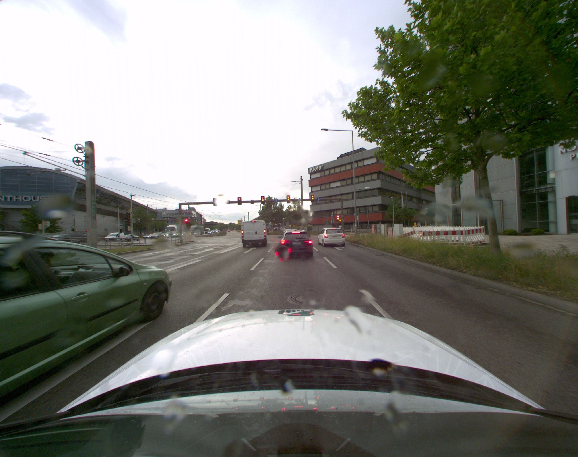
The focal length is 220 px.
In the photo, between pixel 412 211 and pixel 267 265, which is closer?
pixel 267 265

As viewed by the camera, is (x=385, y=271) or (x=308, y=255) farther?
(x=308, y=255)

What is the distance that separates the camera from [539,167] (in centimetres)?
2162

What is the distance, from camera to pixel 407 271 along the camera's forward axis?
7.09m

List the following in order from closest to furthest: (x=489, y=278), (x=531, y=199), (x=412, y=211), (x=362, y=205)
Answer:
(x=489, y=278), (x=531, y=199), (x=412, y=211), (x=362, y=205)

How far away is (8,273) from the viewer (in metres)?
1.88

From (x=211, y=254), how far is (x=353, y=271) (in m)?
8.99

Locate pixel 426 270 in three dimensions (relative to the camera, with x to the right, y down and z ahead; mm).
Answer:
(4377, 1414, 7124)

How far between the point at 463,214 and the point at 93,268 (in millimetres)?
26285

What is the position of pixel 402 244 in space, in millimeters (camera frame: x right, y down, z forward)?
(5892, 929, 11682)

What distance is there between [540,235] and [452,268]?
1327 centimetres

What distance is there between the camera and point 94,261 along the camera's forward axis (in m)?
2.71

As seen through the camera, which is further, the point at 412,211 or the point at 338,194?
the point at 338,194

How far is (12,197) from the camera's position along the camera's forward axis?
5018 cm

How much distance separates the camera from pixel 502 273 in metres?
5.67

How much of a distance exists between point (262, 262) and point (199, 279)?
136 inches

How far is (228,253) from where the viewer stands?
13586 millimetres

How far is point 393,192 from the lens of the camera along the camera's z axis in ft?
191

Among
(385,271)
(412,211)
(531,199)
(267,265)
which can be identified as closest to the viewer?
(385,271)

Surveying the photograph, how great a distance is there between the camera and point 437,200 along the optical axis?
2742 centimetres

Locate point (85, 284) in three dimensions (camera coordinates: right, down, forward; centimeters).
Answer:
(-247, 67, 256)

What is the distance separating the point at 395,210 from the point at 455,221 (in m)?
22.8

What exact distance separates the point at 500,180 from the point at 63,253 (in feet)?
91.3
